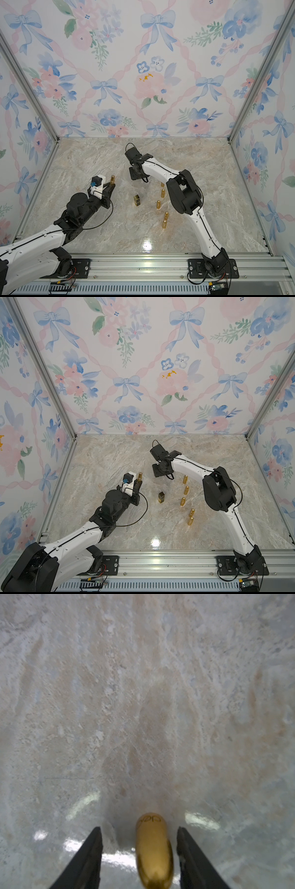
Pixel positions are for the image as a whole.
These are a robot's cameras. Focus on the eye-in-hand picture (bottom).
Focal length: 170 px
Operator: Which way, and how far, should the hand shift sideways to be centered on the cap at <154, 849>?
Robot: The arm's lateral step to align the jaws with the cap at <154, 849> is 0.005 m to the right.
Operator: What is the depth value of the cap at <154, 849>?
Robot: From the viewpoint of this photo, the cap at <154, 849> is 0.073 m away.
